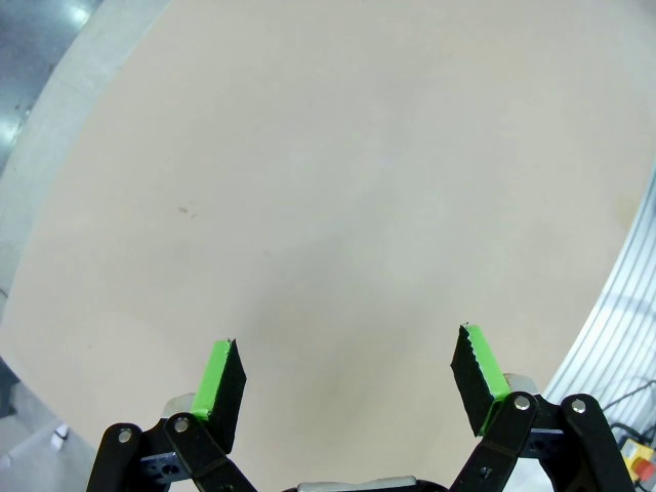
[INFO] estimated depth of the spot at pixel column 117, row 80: 344 millimeters.
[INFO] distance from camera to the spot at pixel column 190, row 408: 97 millimeters.
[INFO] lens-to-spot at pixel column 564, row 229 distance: 346 millimeters.
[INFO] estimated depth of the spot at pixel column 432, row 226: 347 millimeters.
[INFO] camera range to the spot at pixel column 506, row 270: 348 millimeters.
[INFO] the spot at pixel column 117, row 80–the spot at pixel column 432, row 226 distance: 379 millimeters.
